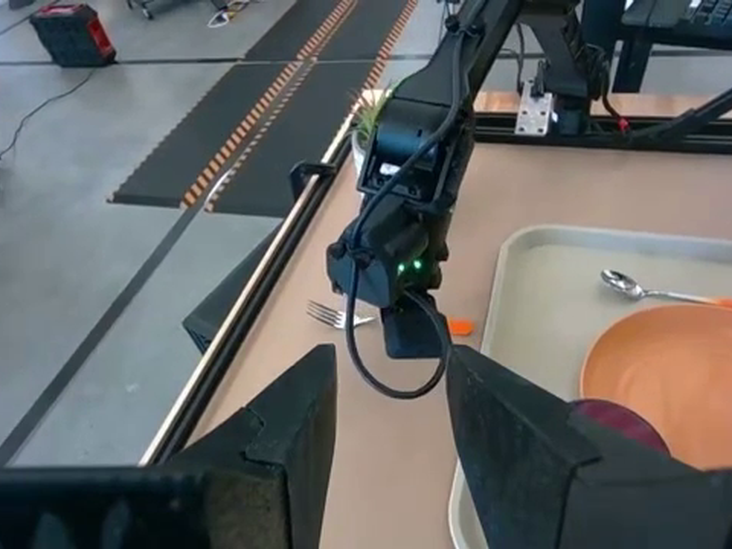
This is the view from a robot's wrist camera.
Q1. Find the distance between the spot at (41, 292) and the camera. Round it. Reply in plain English.
A1. Approximately 2.19 m.

Q2. Find the distance between the spot at (507, 420) and the camera. Round it. Reply in plain English.
A2. Approximately 0.07 m.

Q3. Find the distance between the spot at (357, 227) and the camera. Round it. Reply in plain English.
A3. Approximately 0.38 m.

